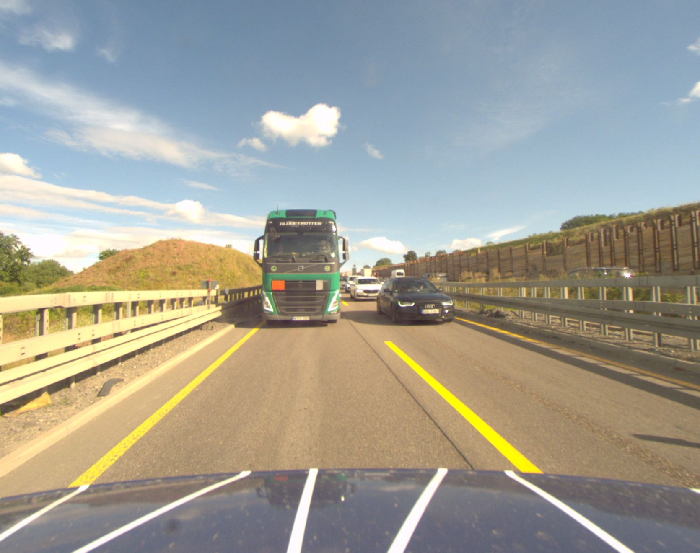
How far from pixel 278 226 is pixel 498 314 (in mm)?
7851

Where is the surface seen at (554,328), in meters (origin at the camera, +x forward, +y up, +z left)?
(10.68, -1.37, -5.32)

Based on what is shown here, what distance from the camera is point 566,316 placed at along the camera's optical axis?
9.78 metres

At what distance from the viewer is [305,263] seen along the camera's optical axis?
11.3 meters

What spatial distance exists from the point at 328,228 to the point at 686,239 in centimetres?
2449

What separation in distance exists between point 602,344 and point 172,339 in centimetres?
911

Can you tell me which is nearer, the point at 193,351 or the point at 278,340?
the point at 193,351

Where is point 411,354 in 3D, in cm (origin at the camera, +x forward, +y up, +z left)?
(810, -162, -122)

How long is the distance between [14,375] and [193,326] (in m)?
5.65

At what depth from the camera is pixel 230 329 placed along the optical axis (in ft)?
37.1

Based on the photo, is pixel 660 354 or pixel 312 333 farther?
pixel 312 333

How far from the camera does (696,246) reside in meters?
24.5

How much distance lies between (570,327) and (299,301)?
754cm

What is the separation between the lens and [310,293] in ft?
38.4

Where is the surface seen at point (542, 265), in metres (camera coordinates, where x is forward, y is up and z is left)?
(39.34, 1.09, -18.46)

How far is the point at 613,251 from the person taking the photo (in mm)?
30613

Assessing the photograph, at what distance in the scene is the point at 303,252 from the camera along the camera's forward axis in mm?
13298

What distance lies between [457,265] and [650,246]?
113 ft

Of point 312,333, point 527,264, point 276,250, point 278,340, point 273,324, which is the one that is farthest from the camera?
point 527,264

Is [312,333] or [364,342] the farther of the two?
[312,333]

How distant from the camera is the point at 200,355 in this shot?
8.13 meters

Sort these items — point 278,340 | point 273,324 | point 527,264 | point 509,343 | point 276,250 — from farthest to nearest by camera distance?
point 527,264
point 276,250
point 273,324
point 278,340
point 509,343

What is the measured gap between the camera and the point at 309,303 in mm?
11340
